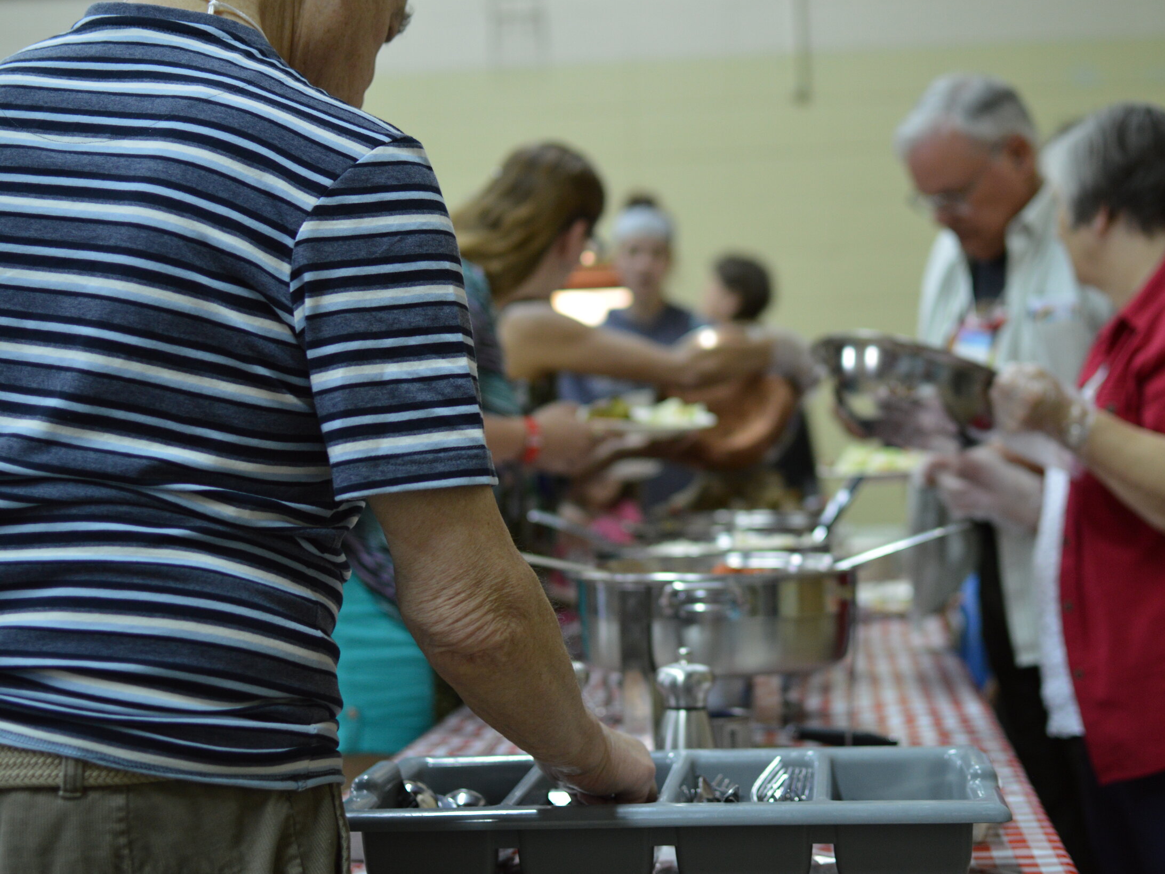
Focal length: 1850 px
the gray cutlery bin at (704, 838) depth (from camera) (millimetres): 1539
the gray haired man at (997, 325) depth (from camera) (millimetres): 2706
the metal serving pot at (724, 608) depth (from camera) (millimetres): 1905
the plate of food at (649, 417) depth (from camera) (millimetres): 3229
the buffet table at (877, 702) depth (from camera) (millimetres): 2250
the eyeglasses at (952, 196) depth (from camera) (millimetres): 2751
